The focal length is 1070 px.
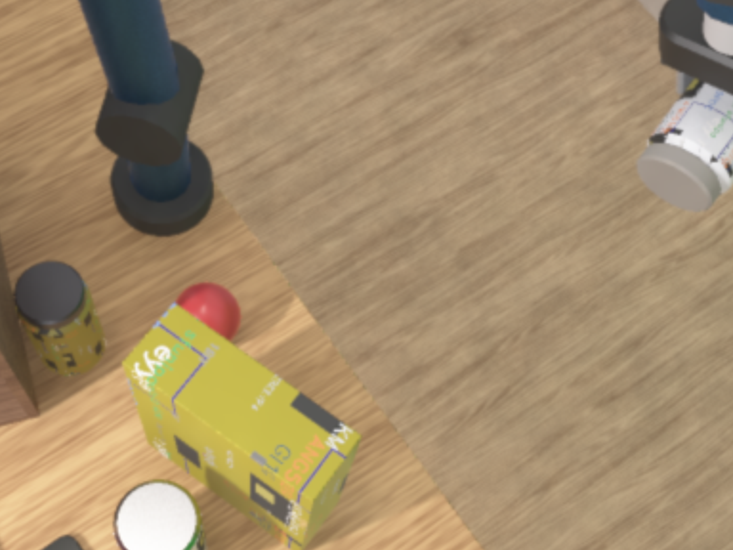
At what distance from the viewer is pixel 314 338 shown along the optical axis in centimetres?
99.0

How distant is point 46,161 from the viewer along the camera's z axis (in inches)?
40.87

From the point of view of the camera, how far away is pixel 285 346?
38.74 inches

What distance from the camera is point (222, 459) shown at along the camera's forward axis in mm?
787

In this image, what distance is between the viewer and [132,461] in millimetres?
924

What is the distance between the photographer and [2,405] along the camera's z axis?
0.923 m

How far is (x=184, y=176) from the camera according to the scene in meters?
0.976

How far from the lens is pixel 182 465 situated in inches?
35.82

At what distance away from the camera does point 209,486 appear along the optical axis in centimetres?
91.0
